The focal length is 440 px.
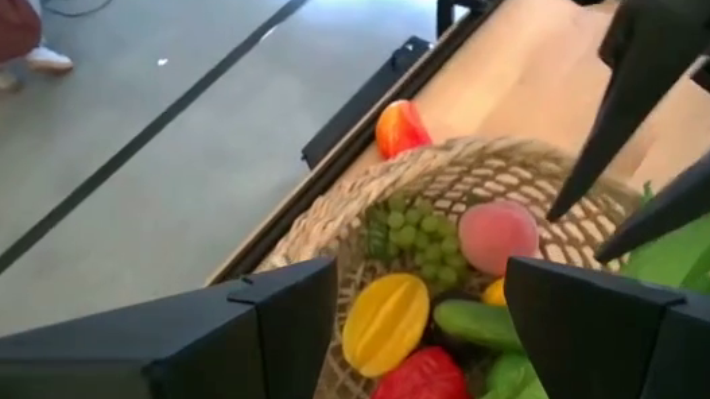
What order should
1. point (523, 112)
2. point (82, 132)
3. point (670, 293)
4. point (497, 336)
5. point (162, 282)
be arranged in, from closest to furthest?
point (670, 293), point (497, 336), point (523, 112), point (162, 282), point (82, 132)

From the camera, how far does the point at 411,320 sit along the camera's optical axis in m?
0.385

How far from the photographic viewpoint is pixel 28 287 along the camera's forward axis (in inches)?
56.76

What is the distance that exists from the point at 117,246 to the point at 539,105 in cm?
138.9

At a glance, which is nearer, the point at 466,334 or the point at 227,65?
the point at 466,334

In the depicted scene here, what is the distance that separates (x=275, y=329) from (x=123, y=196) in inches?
66.99

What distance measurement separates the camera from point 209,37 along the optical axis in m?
1.937

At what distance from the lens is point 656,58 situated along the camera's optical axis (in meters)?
0.143

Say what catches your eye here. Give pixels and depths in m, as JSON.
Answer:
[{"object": "cucumber", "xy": [477, 324], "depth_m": 0.354}]

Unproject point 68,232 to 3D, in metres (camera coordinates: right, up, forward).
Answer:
(-0.972, -0.113, 1.528)

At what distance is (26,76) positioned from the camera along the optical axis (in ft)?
6.562

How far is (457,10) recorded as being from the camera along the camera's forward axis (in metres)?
0.663

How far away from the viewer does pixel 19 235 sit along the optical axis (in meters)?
1.557

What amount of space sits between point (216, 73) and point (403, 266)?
162.1 centimetres

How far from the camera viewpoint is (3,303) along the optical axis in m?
1.425

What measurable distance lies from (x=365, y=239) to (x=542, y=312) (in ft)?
1.172

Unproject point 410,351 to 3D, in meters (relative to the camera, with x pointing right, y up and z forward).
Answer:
(0.049, -0.133, 0.376)

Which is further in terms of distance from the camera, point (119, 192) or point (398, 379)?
point (119, 192)
